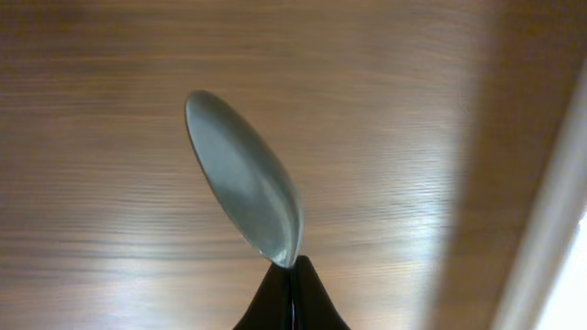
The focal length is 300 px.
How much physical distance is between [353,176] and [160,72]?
0.112 meters

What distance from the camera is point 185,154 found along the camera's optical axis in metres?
0.154

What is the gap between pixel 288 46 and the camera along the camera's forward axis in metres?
0.140

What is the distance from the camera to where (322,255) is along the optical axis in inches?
7.43

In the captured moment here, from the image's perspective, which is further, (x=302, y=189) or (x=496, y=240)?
(x=496, y=240)

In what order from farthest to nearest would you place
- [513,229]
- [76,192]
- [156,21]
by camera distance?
1. [513,229]
2. [76,192]
3. [156,21]

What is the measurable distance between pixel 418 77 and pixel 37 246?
22.8cm

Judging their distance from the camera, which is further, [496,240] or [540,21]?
[496,240]

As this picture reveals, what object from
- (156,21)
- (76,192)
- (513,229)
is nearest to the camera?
(156,21)

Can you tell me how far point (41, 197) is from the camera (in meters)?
0.156

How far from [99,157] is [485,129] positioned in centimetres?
20.8

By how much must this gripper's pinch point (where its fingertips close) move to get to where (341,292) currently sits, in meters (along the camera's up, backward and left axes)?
(-0.053, -0.108, -0.033)

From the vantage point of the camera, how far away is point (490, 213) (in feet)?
0.620

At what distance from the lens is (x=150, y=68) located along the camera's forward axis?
13.7 centimetres

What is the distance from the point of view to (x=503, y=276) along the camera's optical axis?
0.212 meters

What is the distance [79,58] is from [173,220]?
9.2cm

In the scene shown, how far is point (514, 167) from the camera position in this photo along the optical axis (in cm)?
17.8

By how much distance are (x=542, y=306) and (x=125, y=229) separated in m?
0.304

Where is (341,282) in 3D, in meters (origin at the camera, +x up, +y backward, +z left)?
(-0.079, -0.199, -0.032)

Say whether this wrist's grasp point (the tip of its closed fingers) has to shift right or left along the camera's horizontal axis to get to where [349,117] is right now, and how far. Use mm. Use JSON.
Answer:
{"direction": "right", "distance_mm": 30}

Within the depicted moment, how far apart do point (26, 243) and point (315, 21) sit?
196 mm

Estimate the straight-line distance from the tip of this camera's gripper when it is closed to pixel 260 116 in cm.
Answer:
8.2

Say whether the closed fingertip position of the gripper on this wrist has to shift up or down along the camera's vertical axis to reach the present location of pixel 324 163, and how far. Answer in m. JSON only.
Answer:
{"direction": "up", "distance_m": 0.035}

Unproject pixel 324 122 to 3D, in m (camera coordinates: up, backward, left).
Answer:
(0.023, -0.155, -0.015)

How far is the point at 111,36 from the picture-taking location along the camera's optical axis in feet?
0.428

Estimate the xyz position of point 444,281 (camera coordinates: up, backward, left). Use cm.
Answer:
(-8.2, -20.9, -10.6)

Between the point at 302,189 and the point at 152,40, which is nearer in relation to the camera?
the point at 152,40
